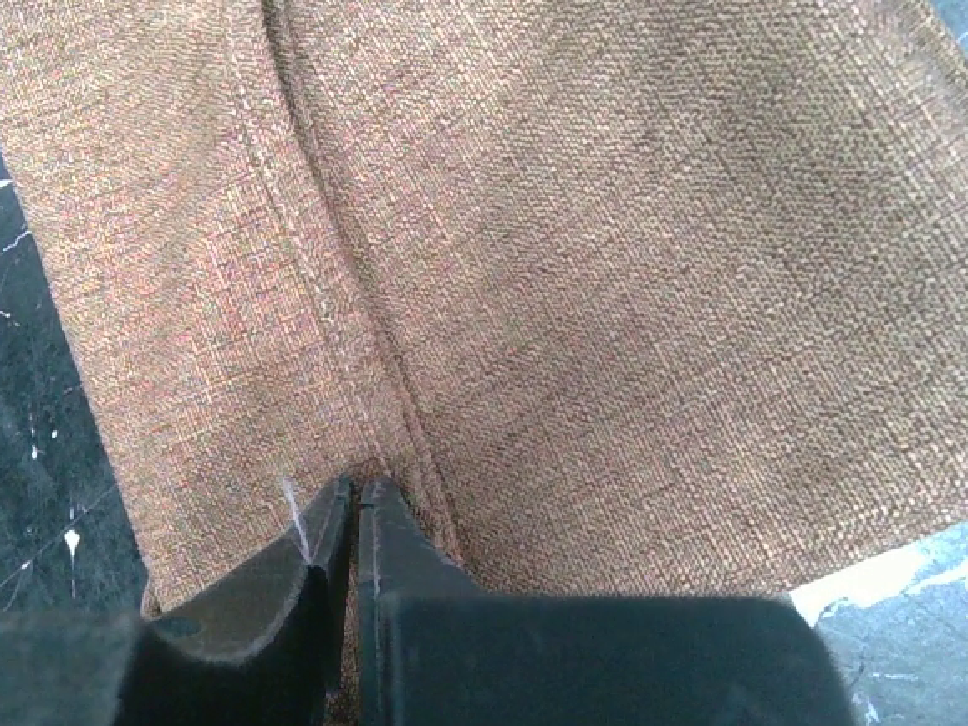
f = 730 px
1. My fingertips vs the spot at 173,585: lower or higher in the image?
Higher.
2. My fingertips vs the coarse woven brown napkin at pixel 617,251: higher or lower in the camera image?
Lower.
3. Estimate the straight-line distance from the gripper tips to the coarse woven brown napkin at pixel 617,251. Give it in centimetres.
Roughly 7.0 centimetres.
